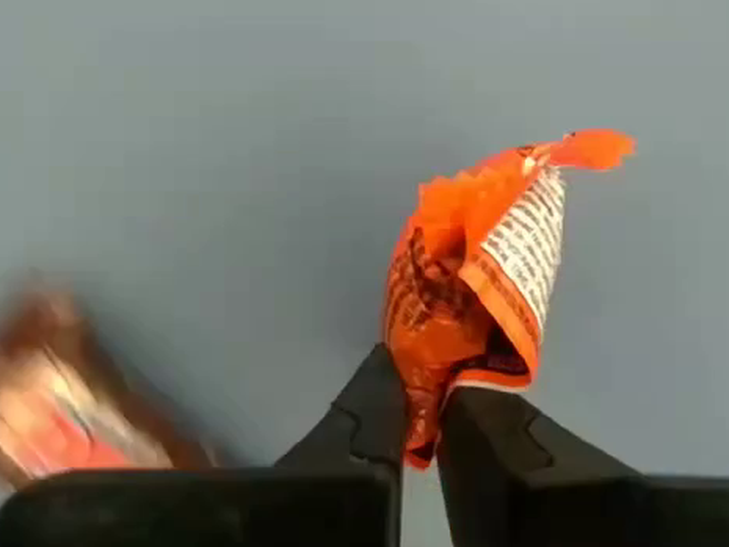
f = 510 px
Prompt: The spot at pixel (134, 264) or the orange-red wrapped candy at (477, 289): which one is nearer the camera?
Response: the orange-red wrapped candy at (477, 289)

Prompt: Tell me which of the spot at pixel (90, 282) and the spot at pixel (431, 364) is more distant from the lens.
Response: the spot at pixel (90, 282)

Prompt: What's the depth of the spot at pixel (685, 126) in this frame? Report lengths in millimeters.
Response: approximately 113 millimeters

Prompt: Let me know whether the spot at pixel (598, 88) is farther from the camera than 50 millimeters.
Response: yes

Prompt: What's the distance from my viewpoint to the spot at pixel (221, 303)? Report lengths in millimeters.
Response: approximately 121 millimeters

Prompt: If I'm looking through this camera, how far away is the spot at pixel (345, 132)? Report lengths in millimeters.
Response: approximately 112 millimeters

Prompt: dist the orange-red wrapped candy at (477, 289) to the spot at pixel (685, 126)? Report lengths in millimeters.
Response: approximately 76 millimeters

